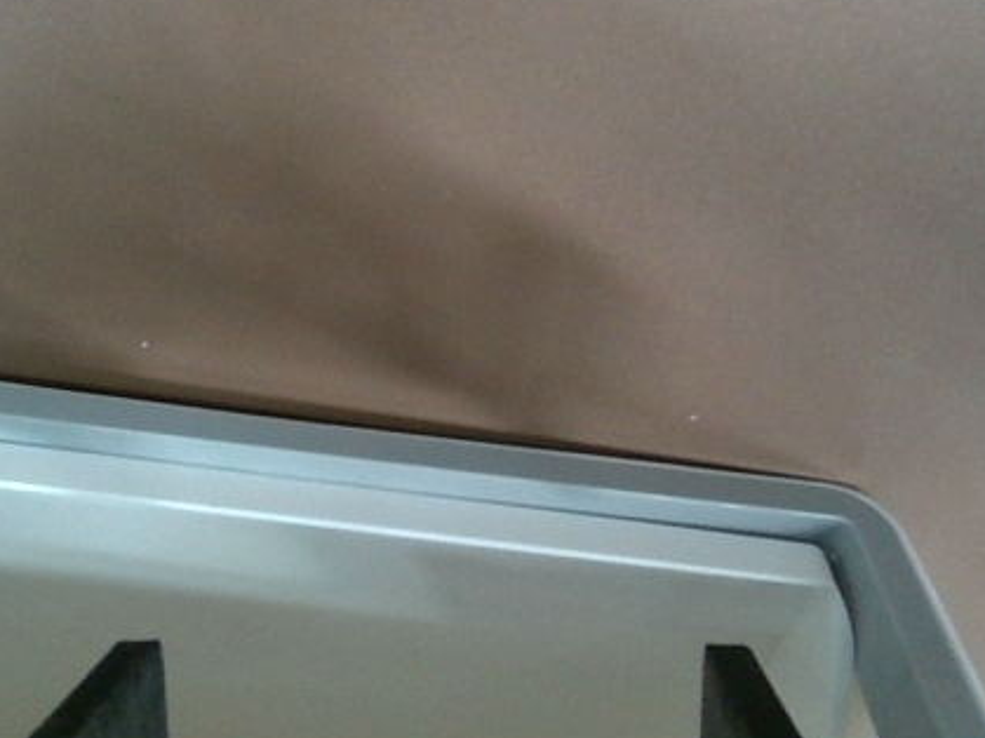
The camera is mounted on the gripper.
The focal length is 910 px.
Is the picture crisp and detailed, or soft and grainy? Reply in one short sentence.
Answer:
The picture is soft and grainy.
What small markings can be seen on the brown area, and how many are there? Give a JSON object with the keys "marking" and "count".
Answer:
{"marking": "tiny white specks", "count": 2}
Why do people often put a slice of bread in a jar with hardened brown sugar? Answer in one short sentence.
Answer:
The sugar takes up moisture from the bread and softens again.
my fingertips and the point at (320, 574), less than 2 cm apart? True or false?
Answer:
false
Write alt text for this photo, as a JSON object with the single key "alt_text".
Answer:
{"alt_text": "A close view of a pale grey object with a raised rim and a rounded corner against a brown surface, with two dark gripper fingers at the bottom edge."}
